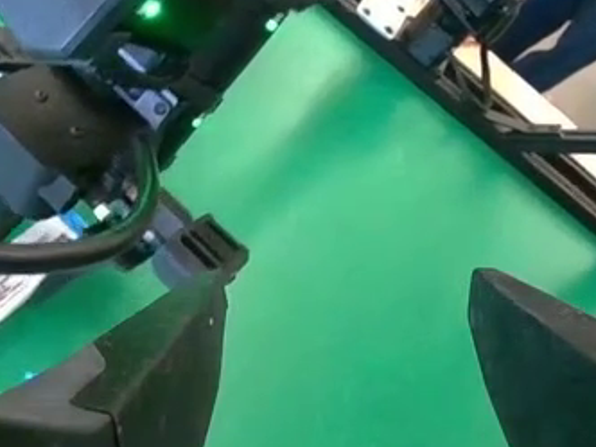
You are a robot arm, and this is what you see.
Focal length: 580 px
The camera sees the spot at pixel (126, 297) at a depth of 34.9 cm.
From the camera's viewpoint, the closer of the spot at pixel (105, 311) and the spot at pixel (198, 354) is the spot at pixel (198, 354).
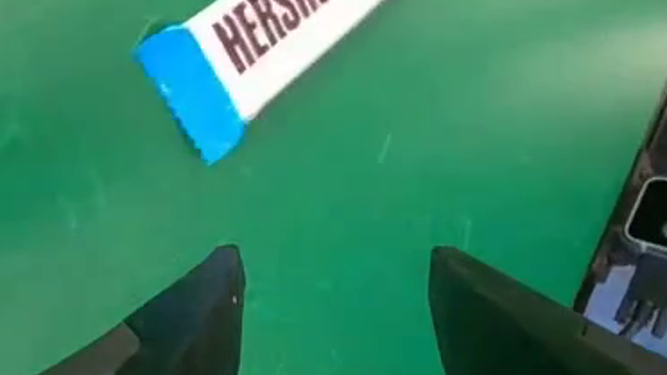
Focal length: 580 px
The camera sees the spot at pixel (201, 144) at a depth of 14.1 cm.
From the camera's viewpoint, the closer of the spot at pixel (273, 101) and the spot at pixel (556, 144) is the spot at pixel (273, 101).
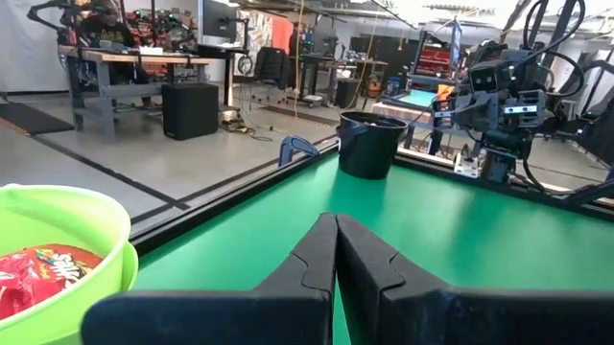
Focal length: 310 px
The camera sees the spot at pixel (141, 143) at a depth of 312.2 cm.
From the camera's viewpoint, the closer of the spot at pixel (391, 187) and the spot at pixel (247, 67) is the spot at pixel (391, 187).
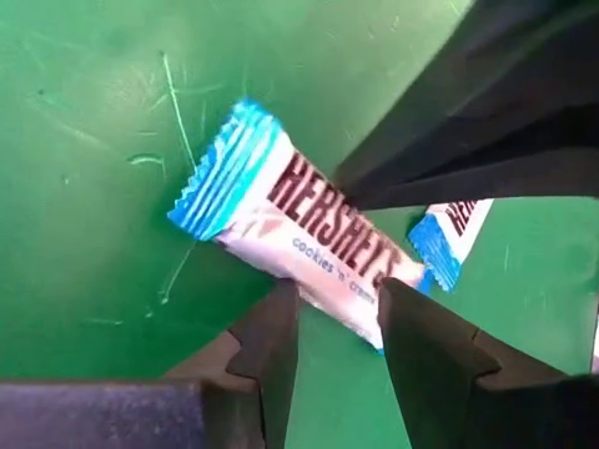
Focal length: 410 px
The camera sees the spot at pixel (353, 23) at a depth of 11.8 cm.
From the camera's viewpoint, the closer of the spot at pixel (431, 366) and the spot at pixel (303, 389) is the spot at pixel (431, 366).
